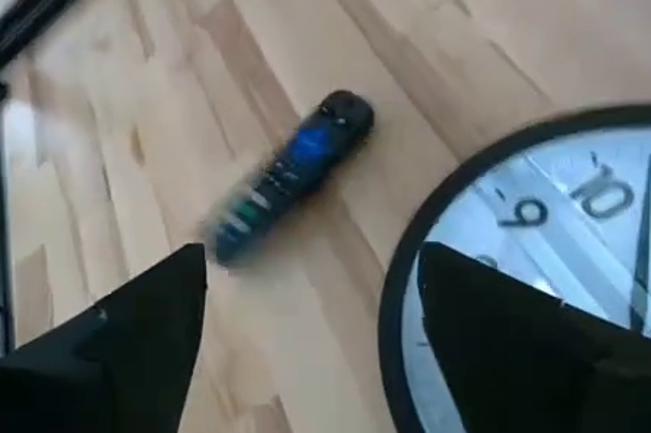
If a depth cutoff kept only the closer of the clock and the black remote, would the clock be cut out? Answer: No.
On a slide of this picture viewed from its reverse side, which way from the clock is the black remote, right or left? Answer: Right.
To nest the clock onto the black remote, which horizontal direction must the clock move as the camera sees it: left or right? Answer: Left.
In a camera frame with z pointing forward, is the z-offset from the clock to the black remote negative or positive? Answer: Positive.
